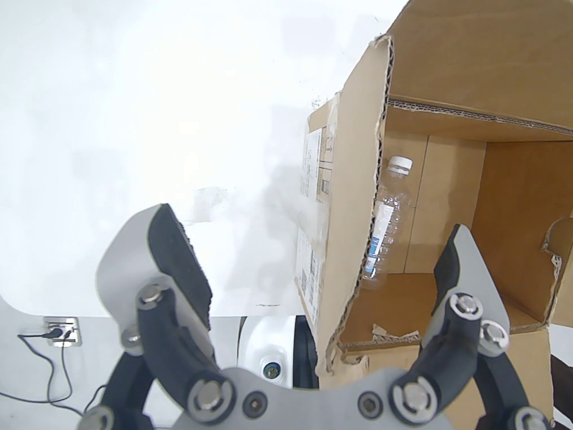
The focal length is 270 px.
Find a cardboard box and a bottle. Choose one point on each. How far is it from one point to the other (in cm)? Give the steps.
Cardboard box: pixel (497, 79), depth: about 18.0 cm
Bottle: pixel (392, 199), depth: about 35.2 cm
Difference across the image: about 7.8 cm
Depth difference = 35.2 - 18.0 = 17.2 cm
Total distance = sqrt(difference across the image^2 + depth difference^2) = sqrt(7.8^2 + 17.2^2) = 18.9 cm
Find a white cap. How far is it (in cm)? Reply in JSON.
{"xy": [400, 164], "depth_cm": 35.2}
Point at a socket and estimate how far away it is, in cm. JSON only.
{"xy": [67, 324], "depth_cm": 92.9}
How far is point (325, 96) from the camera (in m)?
0.36
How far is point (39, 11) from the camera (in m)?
0.27
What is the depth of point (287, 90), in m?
0.35
